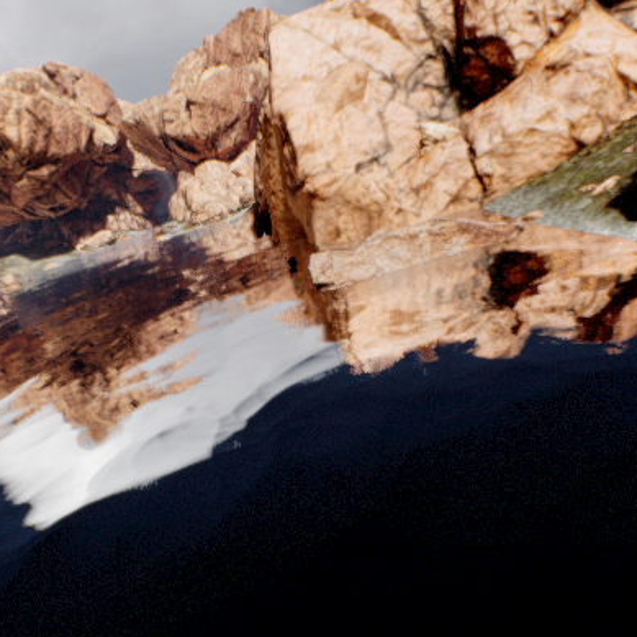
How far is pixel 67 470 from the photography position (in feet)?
60.2

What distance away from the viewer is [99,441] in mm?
20212

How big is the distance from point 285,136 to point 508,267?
28.9 metres

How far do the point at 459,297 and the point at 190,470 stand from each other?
15614 mm

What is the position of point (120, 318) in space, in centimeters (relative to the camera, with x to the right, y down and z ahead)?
(-1657, 7, 4235)

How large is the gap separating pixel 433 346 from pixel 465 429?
6417 mm

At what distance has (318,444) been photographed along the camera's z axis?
16123 mm

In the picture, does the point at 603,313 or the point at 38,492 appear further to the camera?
the point at 603,313

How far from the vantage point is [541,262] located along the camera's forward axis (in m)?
27.9

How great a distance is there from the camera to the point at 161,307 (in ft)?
138

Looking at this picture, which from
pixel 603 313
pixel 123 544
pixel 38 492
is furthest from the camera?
pixel 603 313

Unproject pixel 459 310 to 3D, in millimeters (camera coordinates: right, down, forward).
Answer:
(6099, -201, 24390)

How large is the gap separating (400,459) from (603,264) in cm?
1617

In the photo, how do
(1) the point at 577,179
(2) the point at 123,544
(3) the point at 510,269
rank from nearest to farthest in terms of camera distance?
(2) the point at 123,544 < (3) the point at 510,269 < (1) the point at 577,179

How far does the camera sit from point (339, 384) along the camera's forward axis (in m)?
20.0

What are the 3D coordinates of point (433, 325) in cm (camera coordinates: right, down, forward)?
(480, 42, 2343)

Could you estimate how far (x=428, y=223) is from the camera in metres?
34.4

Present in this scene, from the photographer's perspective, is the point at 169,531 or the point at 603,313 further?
the point at 603,313

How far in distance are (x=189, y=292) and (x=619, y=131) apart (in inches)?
1342

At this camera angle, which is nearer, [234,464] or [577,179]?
[234,464]

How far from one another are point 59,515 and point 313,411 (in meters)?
9.17

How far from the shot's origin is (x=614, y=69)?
150 feet

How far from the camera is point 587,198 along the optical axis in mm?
34393
